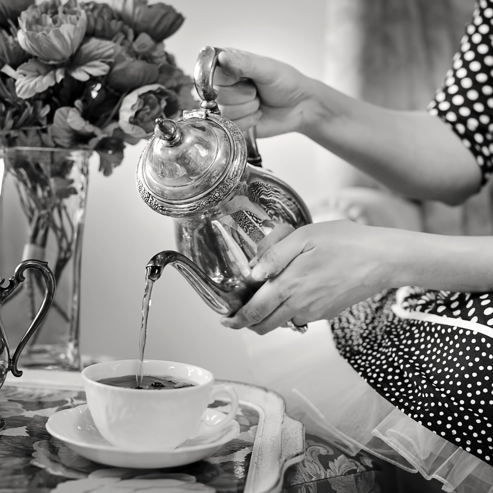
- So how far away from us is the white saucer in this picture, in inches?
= 28.3
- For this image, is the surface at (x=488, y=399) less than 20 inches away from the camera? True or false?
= false
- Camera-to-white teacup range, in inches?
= 28.0
